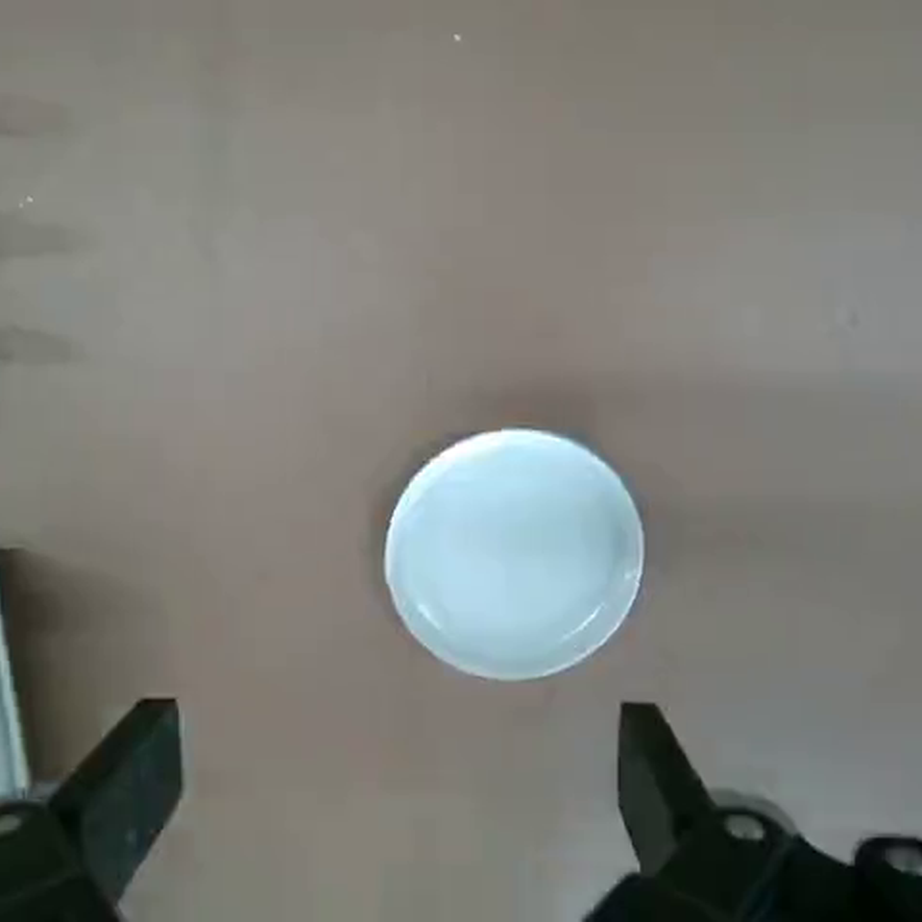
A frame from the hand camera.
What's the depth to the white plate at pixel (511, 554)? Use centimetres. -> 54 cm
